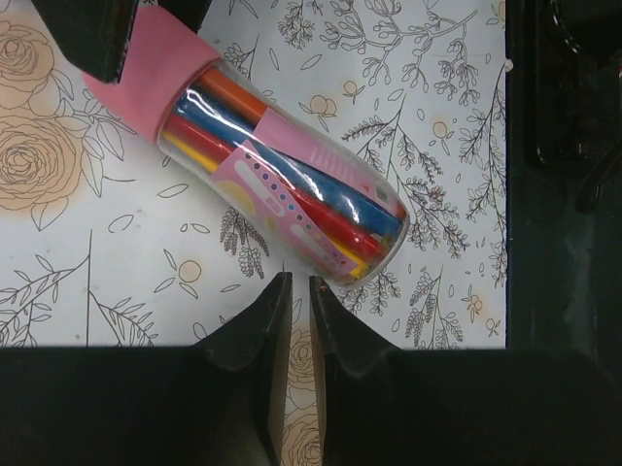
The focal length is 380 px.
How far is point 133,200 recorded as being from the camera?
15.6cm

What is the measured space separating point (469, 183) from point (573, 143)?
0.269ft

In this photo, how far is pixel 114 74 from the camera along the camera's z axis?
100 millimetres

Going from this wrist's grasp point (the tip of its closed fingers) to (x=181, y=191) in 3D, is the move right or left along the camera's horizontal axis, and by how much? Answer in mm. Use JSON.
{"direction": "left", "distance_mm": 51}

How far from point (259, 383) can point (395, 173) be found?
152 mm

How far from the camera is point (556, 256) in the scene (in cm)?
22.5

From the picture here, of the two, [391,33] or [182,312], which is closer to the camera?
[182,312]

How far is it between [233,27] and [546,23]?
191 mm

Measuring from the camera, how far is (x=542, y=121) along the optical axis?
224mm

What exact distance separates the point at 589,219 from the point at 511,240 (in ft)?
0.211

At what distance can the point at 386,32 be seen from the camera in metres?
0.200

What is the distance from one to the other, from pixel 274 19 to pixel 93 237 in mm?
129

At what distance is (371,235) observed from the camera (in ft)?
0.437

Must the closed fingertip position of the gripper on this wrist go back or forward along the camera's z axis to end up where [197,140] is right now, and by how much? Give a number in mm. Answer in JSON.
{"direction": "back", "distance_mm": 20}

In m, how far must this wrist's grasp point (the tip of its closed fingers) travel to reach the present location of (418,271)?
0.074

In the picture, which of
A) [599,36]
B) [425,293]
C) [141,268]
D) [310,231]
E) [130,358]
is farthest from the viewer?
[599,36]

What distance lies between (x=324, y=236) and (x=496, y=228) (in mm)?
127

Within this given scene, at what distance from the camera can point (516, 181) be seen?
0.722 feet

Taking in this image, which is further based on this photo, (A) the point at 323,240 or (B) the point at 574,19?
(B) the point at 574,19

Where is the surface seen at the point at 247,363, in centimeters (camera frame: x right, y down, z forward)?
(-0.9, 2.1, 6.3)

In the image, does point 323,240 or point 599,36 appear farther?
point 599,36

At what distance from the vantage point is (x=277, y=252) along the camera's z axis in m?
0.173

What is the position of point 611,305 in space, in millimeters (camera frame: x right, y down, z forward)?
(192, 43, 234)

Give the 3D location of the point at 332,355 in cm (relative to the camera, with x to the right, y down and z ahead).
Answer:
(0.6, 2.3, 7.3)

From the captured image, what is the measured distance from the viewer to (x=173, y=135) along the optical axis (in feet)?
0.430

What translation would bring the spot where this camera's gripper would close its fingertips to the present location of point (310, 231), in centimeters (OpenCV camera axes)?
(0.4, -2.0, -1.6)

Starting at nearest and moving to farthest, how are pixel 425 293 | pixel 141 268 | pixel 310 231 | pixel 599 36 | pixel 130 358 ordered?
1. pixel 130 358
2. pixel 310 231
3. pixel 141 268
4. pixel 425 293
5. pixel 599 36
